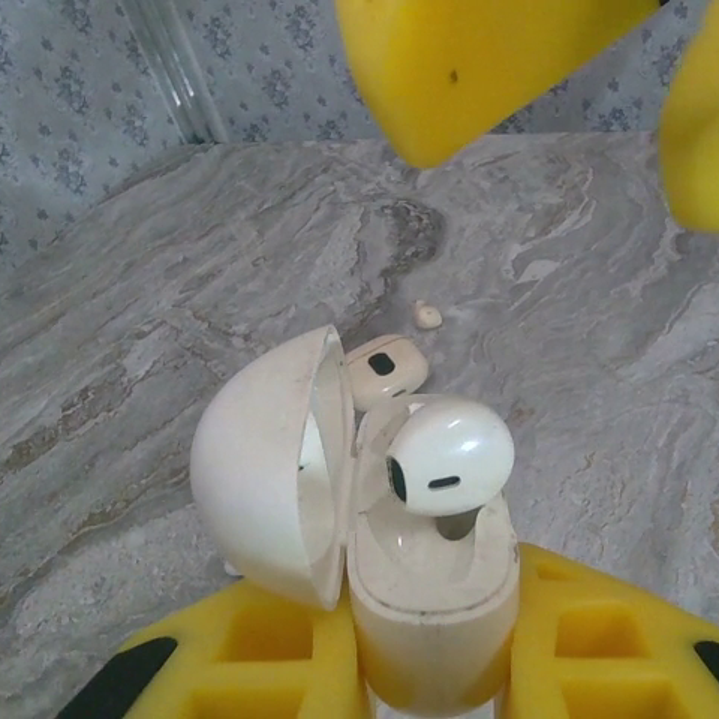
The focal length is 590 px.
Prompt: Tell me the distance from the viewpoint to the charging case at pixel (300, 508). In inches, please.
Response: 2 in.

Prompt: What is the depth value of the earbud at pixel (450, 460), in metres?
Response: About 0.06 m.

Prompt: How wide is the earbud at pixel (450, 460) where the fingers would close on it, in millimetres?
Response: My estimate is 13 mm.

